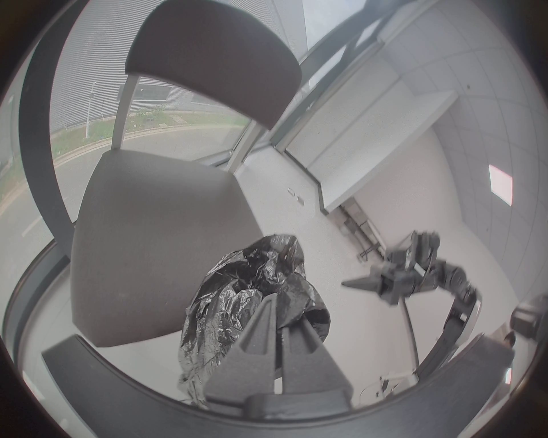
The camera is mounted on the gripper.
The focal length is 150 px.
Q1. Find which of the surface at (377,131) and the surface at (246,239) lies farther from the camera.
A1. The surface at (377,131)

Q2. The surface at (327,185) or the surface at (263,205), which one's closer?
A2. The surface at (263,205)

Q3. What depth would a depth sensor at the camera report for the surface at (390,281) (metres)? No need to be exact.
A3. 0.2 metres

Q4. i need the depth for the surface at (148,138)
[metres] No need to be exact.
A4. 0.4 metres

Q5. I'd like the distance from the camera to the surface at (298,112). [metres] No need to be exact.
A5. 2.2 metres

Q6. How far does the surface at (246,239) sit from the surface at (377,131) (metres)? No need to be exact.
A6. 3.1 metres

